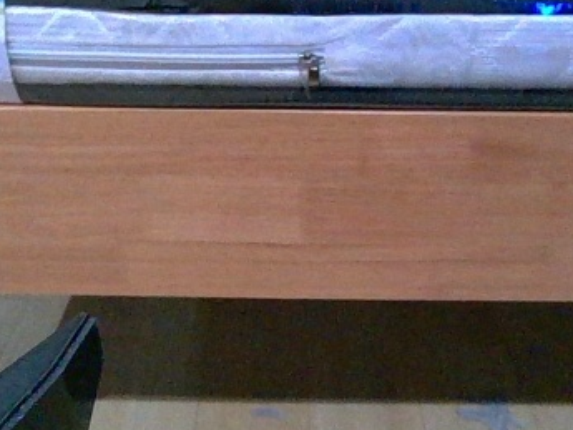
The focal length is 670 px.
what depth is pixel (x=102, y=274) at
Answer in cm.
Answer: 52.3 centimetres
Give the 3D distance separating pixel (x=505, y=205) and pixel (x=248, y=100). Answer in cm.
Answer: 20.2 centimetres
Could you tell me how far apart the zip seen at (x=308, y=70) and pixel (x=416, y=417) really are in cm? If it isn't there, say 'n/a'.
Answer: 51.6 centimetres
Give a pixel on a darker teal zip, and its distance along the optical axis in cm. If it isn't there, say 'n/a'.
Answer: n/a
